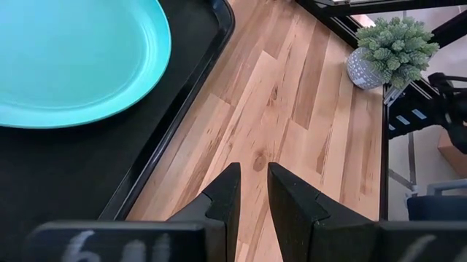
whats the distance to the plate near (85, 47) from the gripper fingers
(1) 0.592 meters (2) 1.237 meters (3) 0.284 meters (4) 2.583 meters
(3) 0.284 meters

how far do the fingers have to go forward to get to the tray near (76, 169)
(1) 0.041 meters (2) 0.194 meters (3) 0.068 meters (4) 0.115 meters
(4) 0.115 meters

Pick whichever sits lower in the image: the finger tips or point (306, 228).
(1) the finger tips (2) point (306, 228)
(2) point (306, 228)

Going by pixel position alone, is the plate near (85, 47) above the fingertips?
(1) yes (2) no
(1) yes

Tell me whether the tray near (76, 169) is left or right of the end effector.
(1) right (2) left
(2) left

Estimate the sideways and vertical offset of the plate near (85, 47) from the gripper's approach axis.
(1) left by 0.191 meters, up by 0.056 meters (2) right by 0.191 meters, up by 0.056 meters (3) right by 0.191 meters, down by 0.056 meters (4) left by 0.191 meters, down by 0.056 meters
(1) left by 0.191 meters, up by 0.056 meters

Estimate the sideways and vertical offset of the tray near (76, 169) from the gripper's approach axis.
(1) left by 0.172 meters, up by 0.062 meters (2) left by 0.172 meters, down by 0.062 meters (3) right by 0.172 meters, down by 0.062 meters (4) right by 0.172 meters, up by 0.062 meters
(2) left by 0.172 meters, down by 0.062 meters

